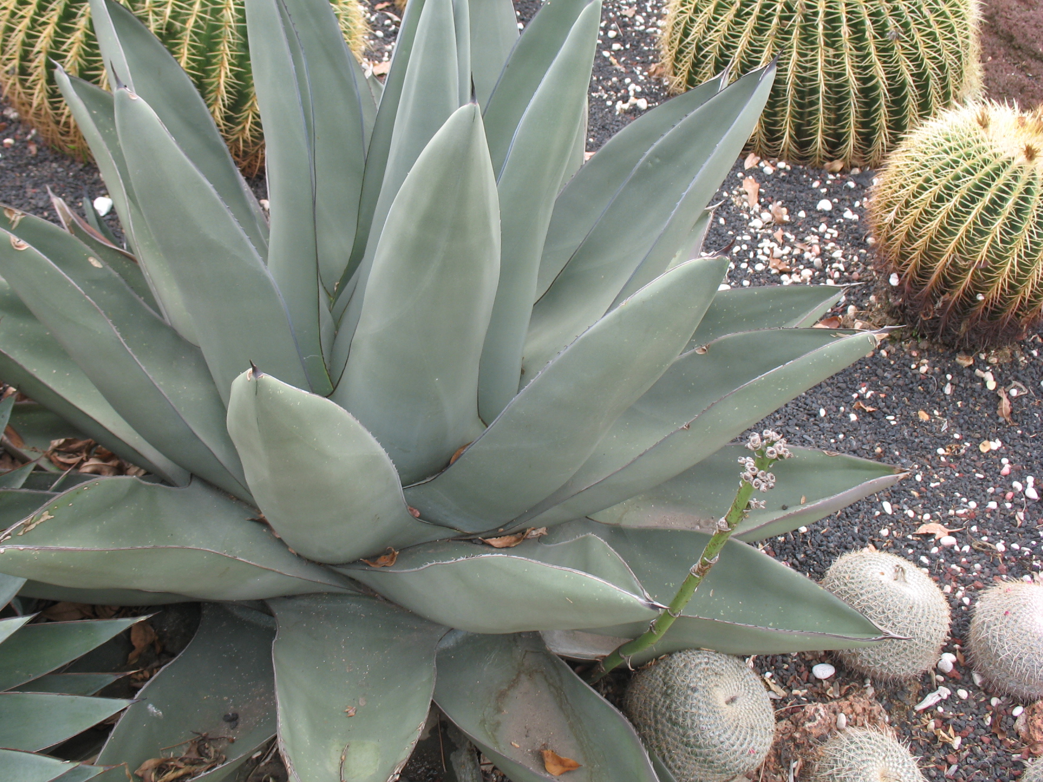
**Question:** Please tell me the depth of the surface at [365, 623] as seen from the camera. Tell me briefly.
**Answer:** 110.4 centimeters.

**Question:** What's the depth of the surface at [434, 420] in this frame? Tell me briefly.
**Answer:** Roughly 104.2 centimeters from the viewpoint.

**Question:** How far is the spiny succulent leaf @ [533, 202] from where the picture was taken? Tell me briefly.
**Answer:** 103.9 centimeters.

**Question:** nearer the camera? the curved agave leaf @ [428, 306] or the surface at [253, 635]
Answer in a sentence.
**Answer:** The curved agave leaf @ [428, 306] is in front.

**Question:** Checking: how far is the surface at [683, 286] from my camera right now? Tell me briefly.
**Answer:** Roughly 91.0 centimeters.

